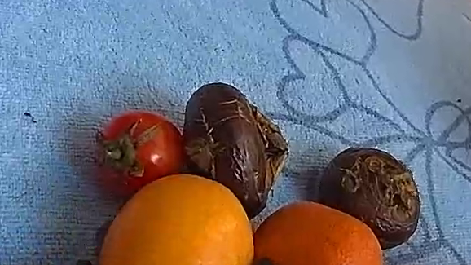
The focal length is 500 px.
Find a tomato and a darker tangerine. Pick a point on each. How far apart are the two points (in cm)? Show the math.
Tomato: at (141, 152), depth ≈ 13.6 cm
Darker tangerine: at (320, 260), depth ≈ 12.4 cm
Gap in the image plane ≈ 5.5 cm
Depth gap = 13.6 - 12.4 = 1.2 cm
Total distance = √(gap in the image plane² + depth gap²) = √(5.5² + 1.2²) = 5.6 cm
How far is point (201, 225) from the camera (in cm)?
11.2
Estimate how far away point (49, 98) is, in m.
0.166
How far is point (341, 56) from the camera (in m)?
0.244
